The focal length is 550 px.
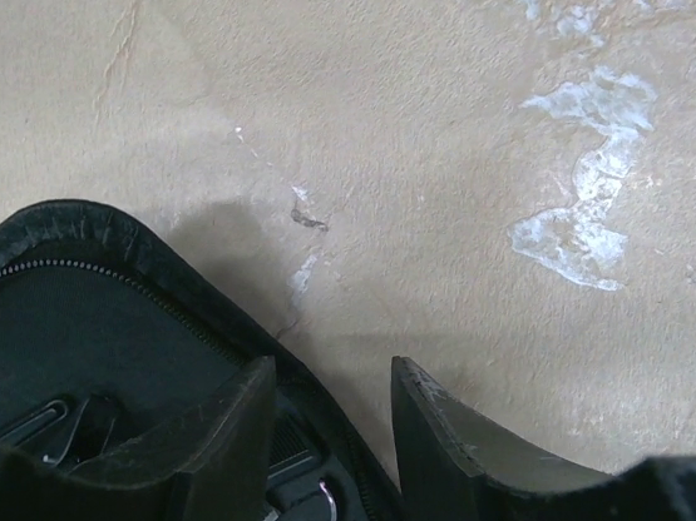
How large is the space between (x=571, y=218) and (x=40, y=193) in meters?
0.174

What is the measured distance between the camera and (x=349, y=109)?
16.4cm

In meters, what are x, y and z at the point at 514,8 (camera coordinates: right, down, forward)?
(0.046, -0.070, 0.152)

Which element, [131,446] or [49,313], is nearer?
[131,446]

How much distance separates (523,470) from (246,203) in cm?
12.5

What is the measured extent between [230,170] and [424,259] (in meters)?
0.067

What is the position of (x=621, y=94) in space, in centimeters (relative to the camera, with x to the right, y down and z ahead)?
(7.4, -4.5, 14.9)

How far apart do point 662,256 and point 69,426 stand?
0.584 feet

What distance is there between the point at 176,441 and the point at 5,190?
15.4 centimetres

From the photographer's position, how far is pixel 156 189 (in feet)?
0.588

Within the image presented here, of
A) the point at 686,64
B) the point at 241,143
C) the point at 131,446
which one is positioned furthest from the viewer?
the point at 241,143

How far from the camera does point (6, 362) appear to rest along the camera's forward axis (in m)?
0.157

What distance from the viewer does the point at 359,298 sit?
0.168 meters

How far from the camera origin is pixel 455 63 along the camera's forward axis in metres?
0.157

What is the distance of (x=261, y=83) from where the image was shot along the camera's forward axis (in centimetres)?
16.9

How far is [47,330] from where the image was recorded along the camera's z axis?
0.152 m

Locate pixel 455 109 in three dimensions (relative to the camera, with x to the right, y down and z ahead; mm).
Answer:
(31, -43, 158)

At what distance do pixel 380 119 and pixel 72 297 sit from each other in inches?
3.97

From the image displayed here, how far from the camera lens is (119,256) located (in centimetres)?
14.0

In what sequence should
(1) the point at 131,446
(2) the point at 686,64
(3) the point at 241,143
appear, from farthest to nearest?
(3) the point at 241,143 > (2) the point at 686,64 > (1) the point at 131,446

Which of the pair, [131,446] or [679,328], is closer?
[131,446]

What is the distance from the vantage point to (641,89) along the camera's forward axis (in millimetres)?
148

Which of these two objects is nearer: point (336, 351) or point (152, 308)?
point (152, 308)
